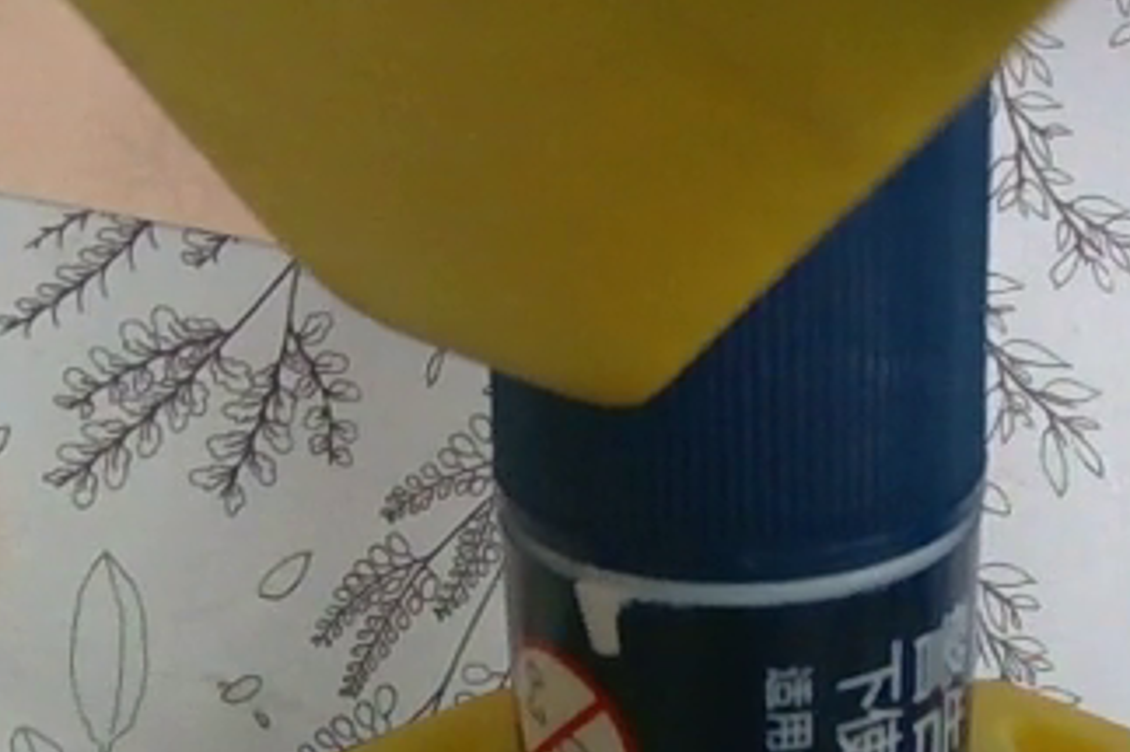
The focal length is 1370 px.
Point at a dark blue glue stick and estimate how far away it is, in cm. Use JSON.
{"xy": [743, 557], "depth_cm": 6.1}
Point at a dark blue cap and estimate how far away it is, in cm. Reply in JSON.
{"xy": [820, 445], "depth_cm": 6.0}
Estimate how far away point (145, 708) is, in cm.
15.1
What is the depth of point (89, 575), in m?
0.15
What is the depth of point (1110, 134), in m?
0.18
